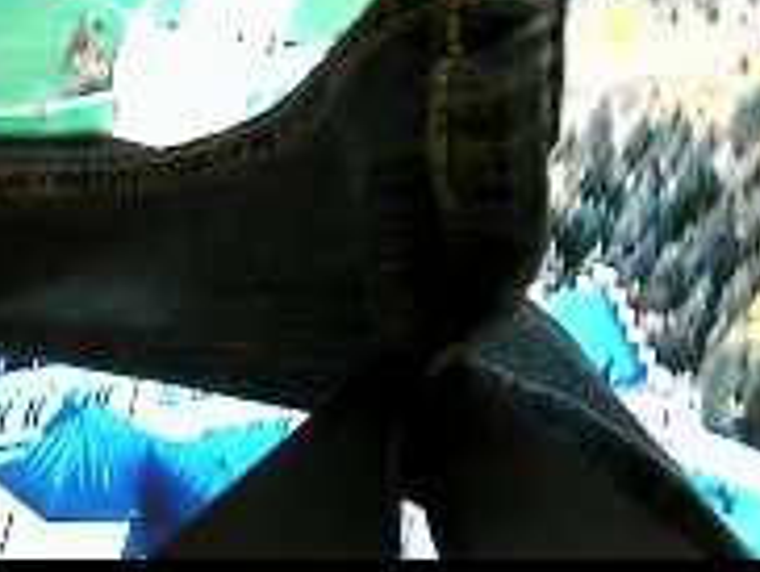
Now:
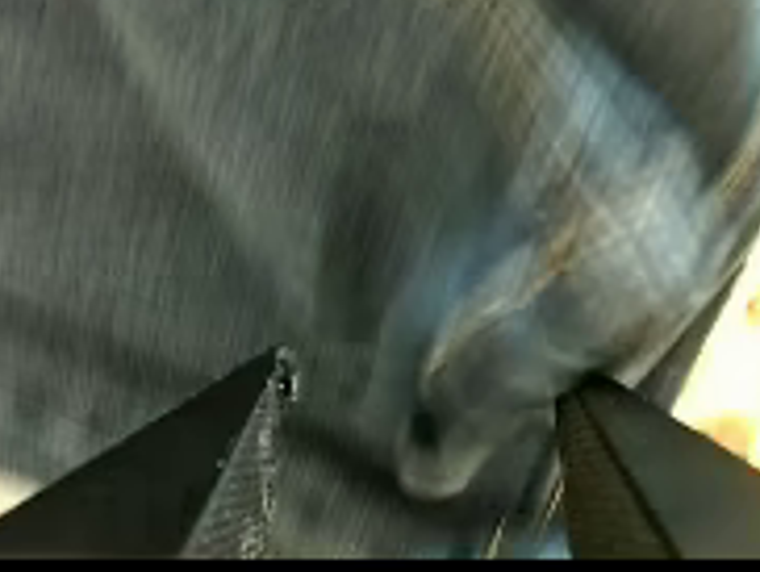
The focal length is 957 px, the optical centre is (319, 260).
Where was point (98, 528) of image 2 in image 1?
on the gripper
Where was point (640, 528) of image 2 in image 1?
on the gripper
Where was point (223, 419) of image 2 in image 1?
on the gripper
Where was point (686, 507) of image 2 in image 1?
on the gripper
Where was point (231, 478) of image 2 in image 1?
on the gripper
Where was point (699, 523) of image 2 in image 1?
on the gripper
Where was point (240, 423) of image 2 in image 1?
on the gripper
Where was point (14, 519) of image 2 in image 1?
on the gripper
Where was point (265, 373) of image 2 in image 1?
on the gripper
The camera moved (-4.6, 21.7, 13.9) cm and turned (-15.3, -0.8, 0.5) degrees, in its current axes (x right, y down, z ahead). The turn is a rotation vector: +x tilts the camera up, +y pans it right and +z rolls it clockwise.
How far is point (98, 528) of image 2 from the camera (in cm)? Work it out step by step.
Match in image 1: it moves with the camera, so can't triangulate
Estimated depth: about 10.3 cm
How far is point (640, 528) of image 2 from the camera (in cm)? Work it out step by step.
Match in image 1: it moves with the camera, so can't triangulate
Estimated depth: about 11.8 cm
